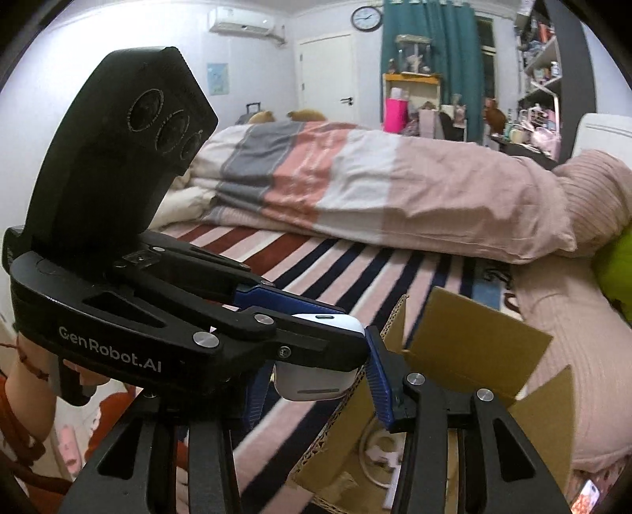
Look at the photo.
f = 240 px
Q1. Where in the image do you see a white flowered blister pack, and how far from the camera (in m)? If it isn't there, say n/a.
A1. n/a

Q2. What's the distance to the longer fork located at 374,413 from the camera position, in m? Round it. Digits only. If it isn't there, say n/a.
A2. n/a

